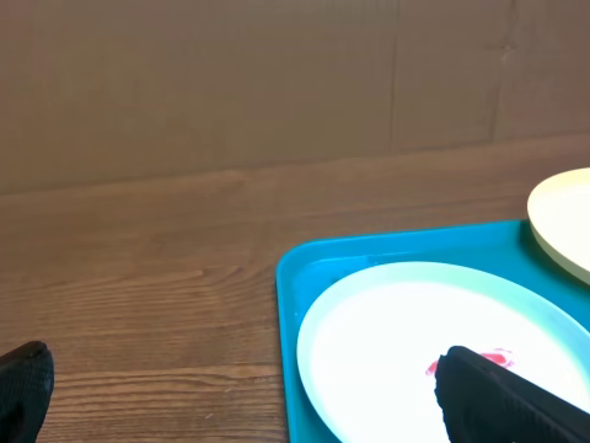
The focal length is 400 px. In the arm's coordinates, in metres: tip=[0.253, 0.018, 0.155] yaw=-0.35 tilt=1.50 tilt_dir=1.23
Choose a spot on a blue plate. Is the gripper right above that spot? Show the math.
Blue plate: at (429, 345)
Where the gripper would land: below the image
Gap right in the image ≈ 0.114 m
Gap up in the image ≈ 0.136 m
Image right, in the arm's axes = (cos(yaw), sin(yaw)) = (cos(-0.35), sin(-0.35)) = (0.939, -0.343)
Image up, in the arm's axes = (-sin(yaw), cos(yaw)) = (0.343, 0.939)
Move = gap right × image right + gap up × image up = 0.114 × (0.939, -0.343) + 0.136 × (0.343, 0.939) = (0.154, 0.089) m
Target = tip + move = (0.253, 0.018) + (0.154, 0.089) = (0.407, 0.107) m
Length of the move = √(0.154² + 0.089²) = 0.178 m
Lined up (within 0.02 m)? 0.178 ≥ 0.02, so no
